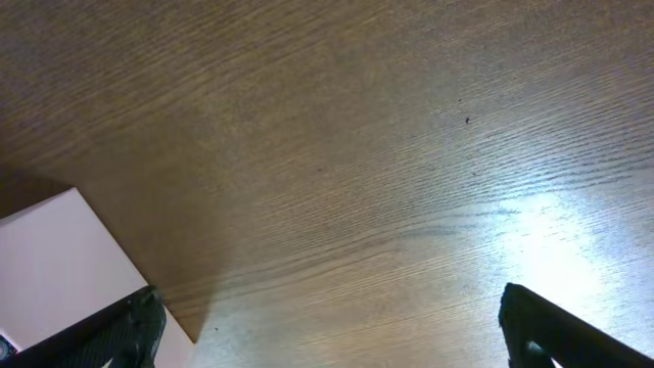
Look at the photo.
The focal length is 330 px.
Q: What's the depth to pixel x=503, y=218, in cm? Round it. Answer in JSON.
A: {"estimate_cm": 26}
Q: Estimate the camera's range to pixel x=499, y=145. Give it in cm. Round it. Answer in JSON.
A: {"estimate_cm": 24}
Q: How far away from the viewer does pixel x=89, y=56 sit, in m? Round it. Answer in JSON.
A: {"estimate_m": 0.23}
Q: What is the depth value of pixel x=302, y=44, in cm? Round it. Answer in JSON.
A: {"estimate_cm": 22}
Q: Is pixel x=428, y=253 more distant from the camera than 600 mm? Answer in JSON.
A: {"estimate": false}
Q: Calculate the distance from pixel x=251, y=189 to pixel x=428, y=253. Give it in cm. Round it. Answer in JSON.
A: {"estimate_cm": 15}
